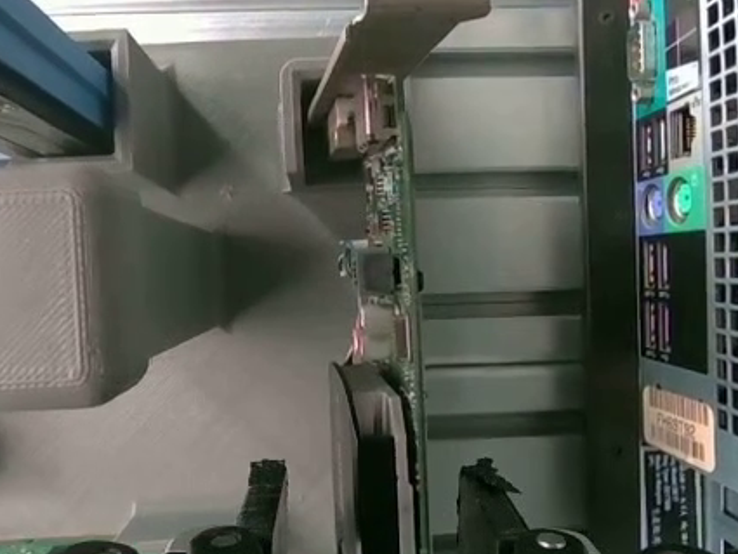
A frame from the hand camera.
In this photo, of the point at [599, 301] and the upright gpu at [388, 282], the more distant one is the point at [599, 301].
